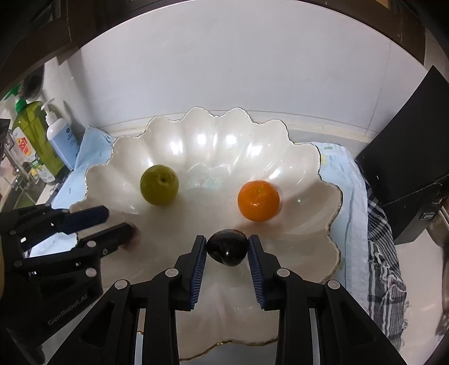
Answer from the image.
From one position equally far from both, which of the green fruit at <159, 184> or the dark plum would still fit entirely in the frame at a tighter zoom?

the dark plum

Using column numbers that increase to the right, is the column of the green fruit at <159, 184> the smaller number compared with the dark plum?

yes

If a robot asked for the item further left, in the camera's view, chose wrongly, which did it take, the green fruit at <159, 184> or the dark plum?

the dark plum

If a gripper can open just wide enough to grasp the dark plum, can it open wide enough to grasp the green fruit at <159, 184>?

no

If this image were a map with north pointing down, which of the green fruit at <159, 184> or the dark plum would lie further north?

the dark plum

